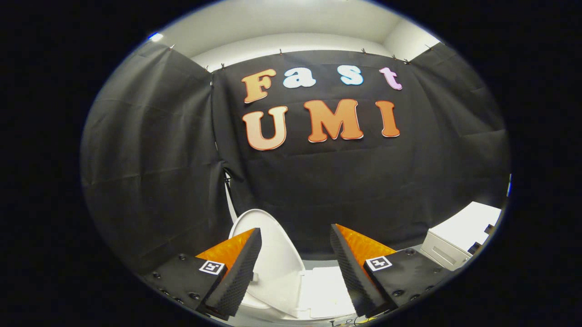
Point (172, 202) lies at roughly 59.9 cm from the camera.
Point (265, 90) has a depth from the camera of 99.8 cm.
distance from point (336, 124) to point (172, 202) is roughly 118.6 cm
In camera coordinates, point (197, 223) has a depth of 74.1 cm.
